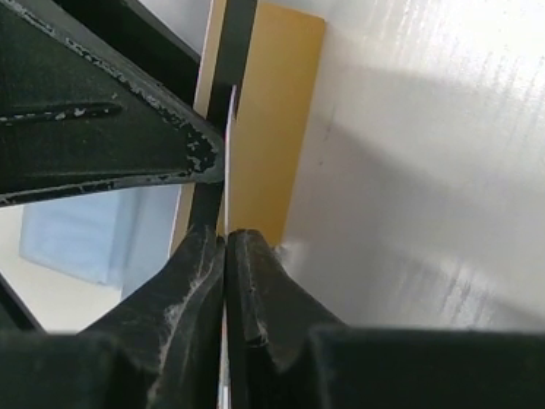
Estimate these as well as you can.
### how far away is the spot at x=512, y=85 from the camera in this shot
15.9 centimetres

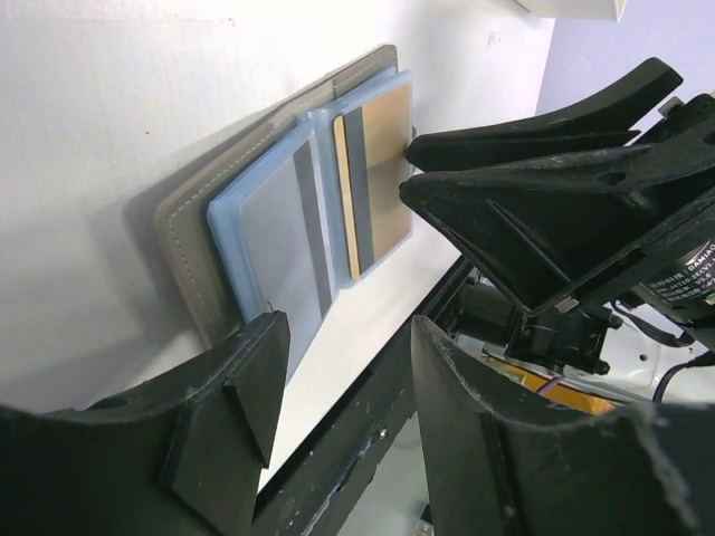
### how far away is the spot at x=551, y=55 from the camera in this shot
60.6 centimetres

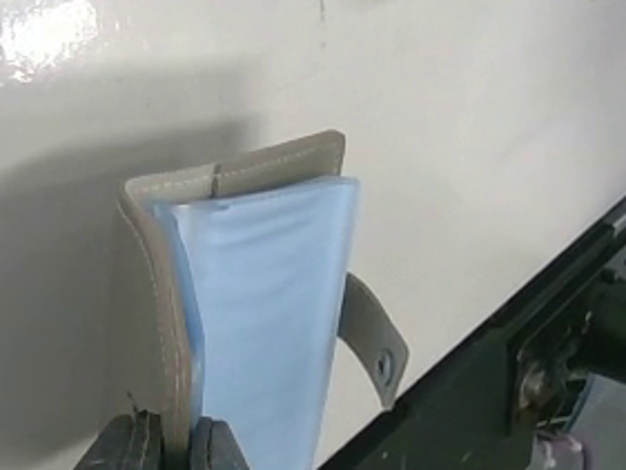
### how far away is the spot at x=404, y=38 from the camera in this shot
33.0 centimetres

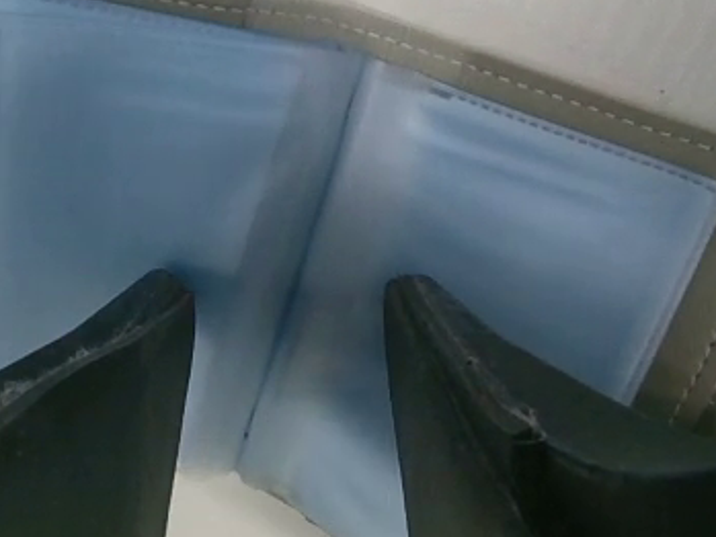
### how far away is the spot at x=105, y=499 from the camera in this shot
8.8 centimetres

